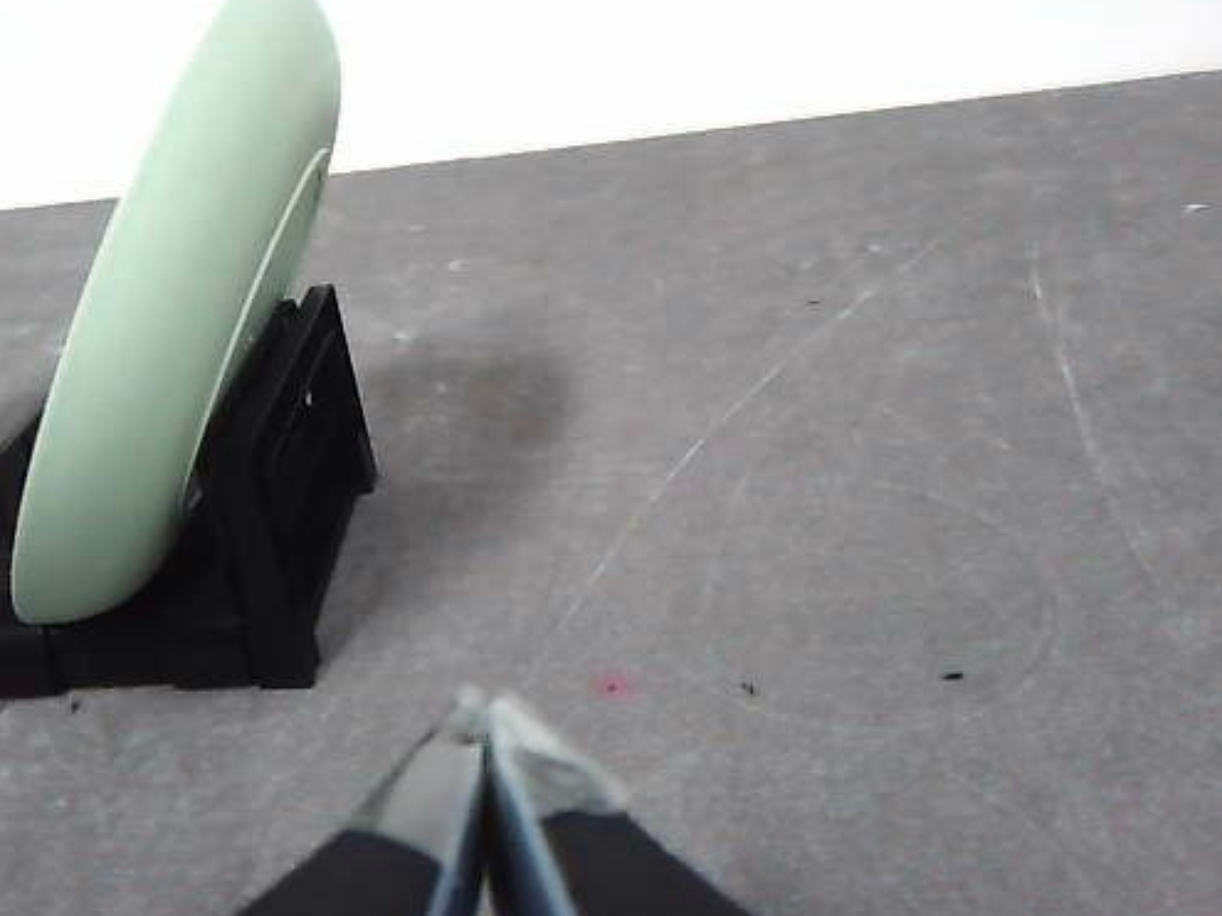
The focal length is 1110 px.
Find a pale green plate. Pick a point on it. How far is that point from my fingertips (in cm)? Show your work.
Where the fingertips would meet: pixel (487, 727), depth ≈ 13.4 cm
Pale green plate: pixel (208, 233), depth ≈ 24.7 cm
Forward = object depth - fingertip depth = 24.7 - 13.4 = 11.3 cm
Right of the fingertips ≈ -6.2 cm
Down from the fingertips ≈ -8.8 cm
Total distance = √(forward² + right² + down²) = √(11.3² + (-6.2)² + (-8.8)²) = 15.6 cm
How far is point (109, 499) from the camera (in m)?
0.26
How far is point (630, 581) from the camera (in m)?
0.35
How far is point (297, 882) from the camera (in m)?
0.09
